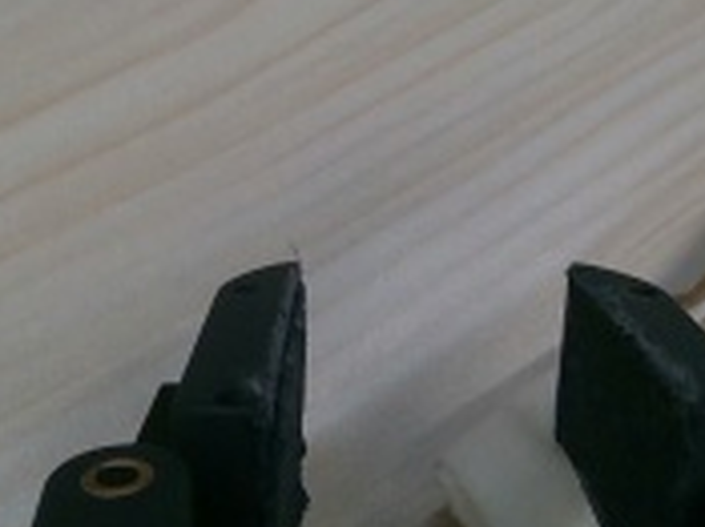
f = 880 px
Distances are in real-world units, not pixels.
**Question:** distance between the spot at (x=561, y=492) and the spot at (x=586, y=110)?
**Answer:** About 7.8 centimeters

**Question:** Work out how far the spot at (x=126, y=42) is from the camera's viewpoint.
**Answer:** About 16.1 centimeters

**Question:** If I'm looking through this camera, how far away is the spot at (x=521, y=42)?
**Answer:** About 16.1 centimeters

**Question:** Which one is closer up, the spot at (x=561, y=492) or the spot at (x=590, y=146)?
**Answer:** The spot at (x=561, y=492)

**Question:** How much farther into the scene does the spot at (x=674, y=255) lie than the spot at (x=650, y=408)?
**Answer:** About 6.2 centimeters

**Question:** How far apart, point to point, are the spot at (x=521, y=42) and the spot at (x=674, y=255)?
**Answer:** About 4.9 centimeters

